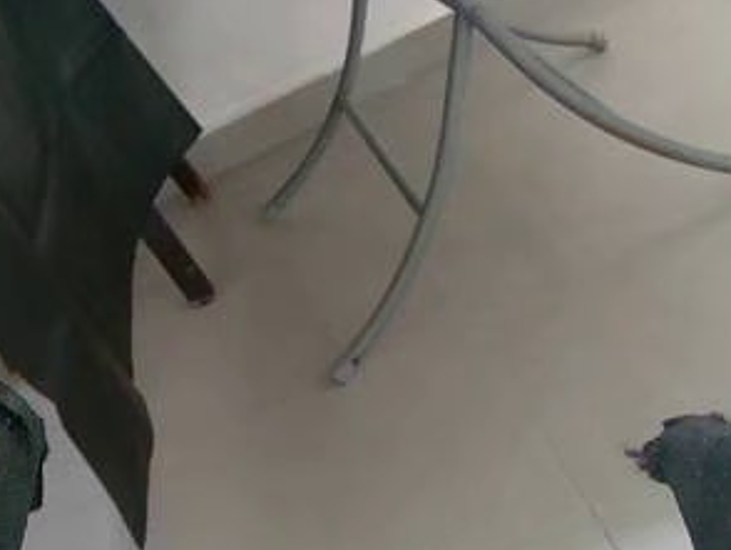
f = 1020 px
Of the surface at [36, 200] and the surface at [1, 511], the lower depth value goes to the surface at [1, 511].
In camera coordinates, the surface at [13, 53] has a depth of 39.7 in.
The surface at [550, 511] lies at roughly 36.2 in from the camera.
